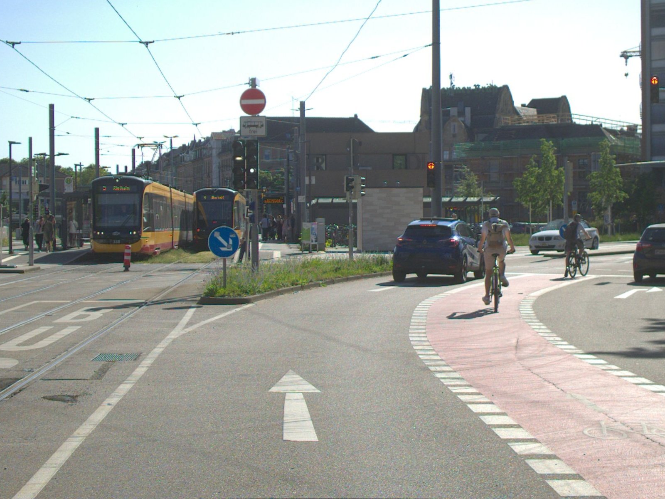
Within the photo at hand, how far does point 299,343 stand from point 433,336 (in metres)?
2.39

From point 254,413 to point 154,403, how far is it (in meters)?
1.01

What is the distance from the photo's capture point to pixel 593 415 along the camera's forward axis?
11.4m

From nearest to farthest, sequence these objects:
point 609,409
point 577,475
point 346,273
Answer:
1. point 577,475
2. point 609,409
3. point 346,273

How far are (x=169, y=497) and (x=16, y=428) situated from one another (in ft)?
10.00

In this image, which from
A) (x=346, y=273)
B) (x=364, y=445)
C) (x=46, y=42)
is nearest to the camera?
(x=364, y=445)

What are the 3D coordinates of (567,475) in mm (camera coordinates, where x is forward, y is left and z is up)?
(8834, -1452, -1388)

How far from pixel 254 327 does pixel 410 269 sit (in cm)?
1452

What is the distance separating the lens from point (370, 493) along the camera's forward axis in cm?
823

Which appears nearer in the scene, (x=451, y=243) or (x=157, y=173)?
(x=451, y=243)

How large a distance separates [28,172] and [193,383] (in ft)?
152

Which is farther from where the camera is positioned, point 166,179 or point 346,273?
point 166,179

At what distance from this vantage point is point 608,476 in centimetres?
880

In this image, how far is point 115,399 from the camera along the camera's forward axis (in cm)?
1214

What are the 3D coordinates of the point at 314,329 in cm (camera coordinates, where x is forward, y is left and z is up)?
(2090, 26, -118)

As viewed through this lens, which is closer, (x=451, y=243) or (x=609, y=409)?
(x=609, y=409)

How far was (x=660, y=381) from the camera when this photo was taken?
1424cm

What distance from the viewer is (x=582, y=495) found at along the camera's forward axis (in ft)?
26.7

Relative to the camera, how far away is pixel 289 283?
29.7 meters

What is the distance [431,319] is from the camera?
2317 cm

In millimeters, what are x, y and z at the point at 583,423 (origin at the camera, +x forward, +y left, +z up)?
(11051, -1942, -1340)

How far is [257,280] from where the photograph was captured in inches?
1094

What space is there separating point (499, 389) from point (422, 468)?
452 centimetres
